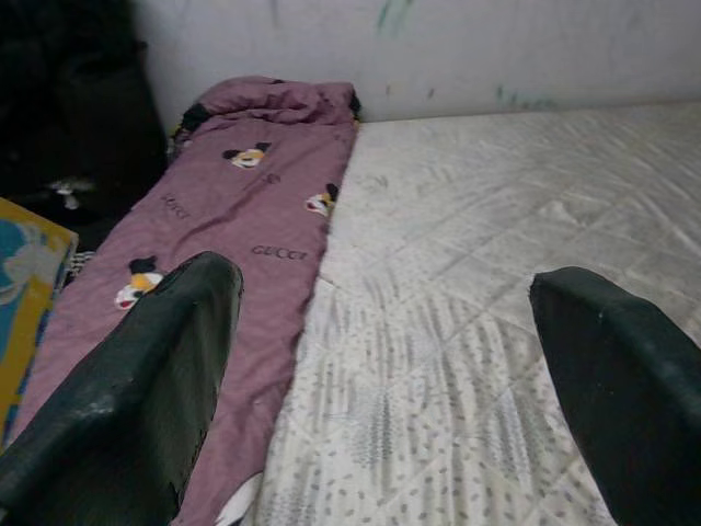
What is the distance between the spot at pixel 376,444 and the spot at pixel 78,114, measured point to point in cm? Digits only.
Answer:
97.9
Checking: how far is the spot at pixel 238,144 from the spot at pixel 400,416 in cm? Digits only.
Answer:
85.8
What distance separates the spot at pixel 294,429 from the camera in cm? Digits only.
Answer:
50.0
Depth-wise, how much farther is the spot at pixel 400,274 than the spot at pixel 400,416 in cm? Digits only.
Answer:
20.5
